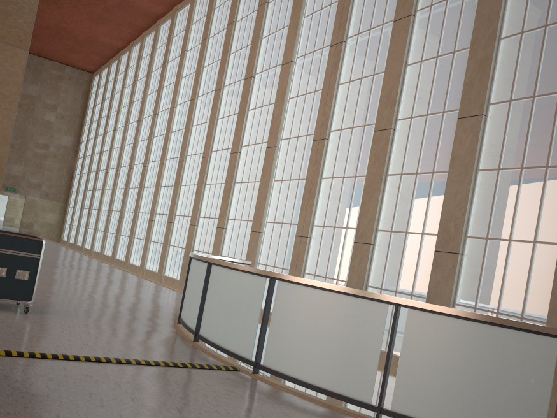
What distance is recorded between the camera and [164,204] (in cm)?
3289

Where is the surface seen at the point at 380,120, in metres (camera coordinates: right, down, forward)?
(3.12, -2.72, 17.57)

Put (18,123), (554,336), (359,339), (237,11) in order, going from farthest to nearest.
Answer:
(18,123) → (237,11) → (359,339) → (554,336)

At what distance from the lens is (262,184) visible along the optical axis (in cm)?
2305

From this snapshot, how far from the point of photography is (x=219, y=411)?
6850 millimetres

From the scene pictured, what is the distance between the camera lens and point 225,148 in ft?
89.3

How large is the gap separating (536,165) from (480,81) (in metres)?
2.90

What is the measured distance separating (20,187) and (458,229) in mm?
50356

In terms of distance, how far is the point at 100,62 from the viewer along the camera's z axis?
53689 mm

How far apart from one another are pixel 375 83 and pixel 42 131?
45.9 m

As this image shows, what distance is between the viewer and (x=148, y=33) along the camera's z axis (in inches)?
1684

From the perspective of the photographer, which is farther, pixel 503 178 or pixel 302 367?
pixel 503 178

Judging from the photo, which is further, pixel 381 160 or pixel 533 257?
pixel 381 160

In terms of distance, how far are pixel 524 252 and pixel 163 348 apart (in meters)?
8.09

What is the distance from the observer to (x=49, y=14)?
143 feet

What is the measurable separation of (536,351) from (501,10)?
1021 centimetres

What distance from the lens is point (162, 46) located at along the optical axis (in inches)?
1549

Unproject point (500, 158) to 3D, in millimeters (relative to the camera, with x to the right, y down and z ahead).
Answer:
(5292, -1198, 13657)

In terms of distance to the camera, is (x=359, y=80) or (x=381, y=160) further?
(x=359, y=80)

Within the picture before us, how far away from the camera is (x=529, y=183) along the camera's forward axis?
12.9 metres

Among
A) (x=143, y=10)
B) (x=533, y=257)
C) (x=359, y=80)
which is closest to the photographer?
(x=533, y=257)

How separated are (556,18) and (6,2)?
12139 millimetres

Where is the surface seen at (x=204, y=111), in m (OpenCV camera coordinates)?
(-4.00, -5.19, 30.40)
